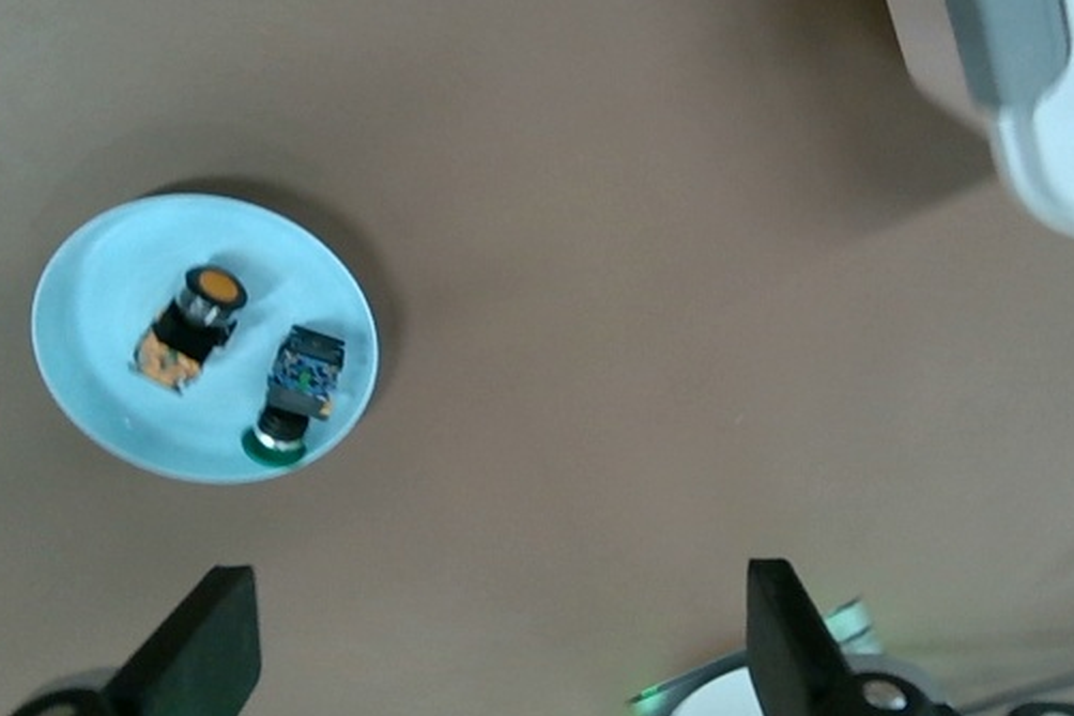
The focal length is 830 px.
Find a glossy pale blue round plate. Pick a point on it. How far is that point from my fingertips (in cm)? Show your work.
Where the fingertips would meet: pixel (508, 579), depth ≈ 16.4 cm
Glossy pale blue round plate: pixel (118, 268), depth ≈ 45.8 cm
Ahead = object depth - fingertip depth = 45.8 - 16.4 = 29.4 cm
Right of the fingertips ≈ -23.5 cm
Down from the fingertips ≈ -6.1 cm
Distance = sqrt(ahead^2 + right^2 + down^2) = sqrt(29.4^2 + (-23.5)^2 + (-6.1)^2) = 38.1 cm
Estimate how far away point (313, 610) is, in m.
0.581
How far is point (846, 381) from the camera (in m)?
0.553
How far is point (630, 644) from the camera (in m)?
0.635
